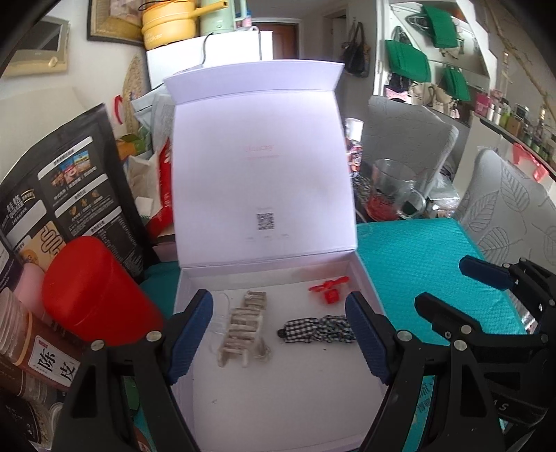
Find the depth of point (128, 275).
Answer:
About 7.4 in
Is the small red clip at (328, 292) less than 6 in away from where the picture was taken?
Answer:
Nope
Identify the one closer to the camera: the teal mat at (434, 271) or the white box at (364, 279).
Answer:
The white box
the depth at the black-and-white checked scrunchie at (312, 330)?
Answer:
About 8.4 in
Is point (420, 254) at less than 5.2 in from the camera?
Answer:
Nope
